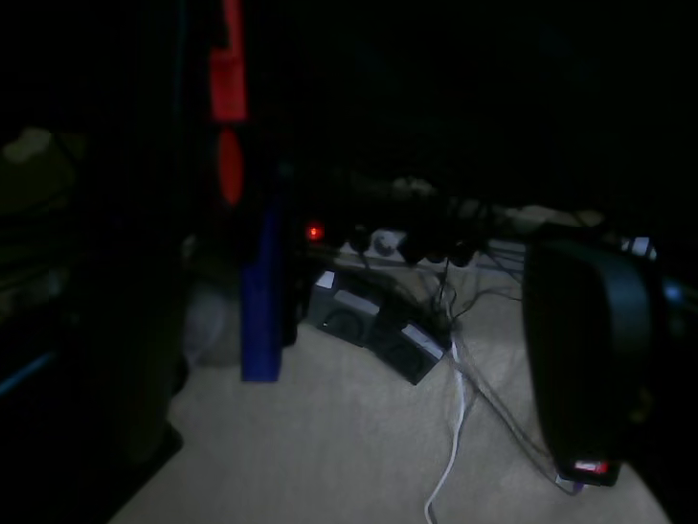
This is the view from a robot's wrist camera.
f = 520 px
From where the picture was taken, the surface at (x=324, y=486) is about 1.06 m away.
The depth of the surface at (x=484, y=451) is 1.00 m.
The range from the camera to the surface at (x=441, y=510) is 1.03 m.
